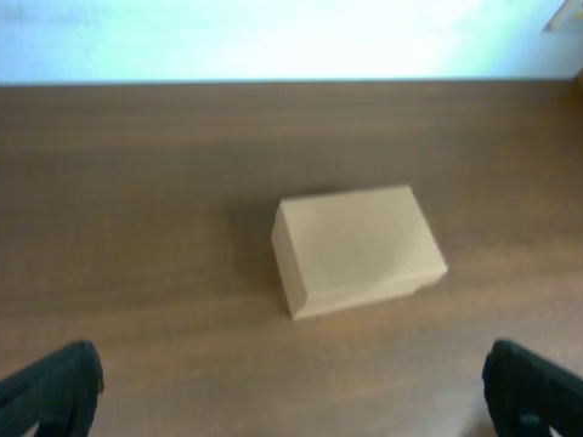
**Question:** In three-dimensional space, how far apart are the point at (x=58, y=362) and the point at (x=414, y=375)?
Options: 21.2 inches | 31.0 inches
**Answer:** 21.2 inches

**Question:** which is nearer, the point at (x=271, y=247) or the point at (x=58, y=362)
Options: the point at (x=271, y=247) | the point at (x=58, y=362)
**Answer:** the point at (x=58, y=362)

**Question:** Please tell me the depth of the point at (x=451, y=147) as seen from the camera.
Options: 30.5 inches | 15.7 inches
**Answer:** 30.5 inches

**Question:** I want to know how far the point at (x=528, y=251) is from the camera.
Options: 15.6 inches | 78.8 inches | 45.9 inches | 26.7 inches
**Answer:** 26.7 inches

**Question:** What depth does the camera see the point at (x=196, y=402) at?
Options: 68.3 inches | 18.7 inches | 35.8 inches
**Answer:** 18.7 inches

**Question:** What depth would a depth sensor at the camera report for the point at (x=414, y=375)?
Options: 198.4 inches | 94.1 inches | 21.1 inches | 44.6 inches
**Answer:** 21.1 inches

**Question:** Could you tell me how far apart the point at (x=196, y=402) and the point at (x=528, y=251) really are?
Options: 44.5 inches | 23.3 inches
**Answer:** 23.3 inches

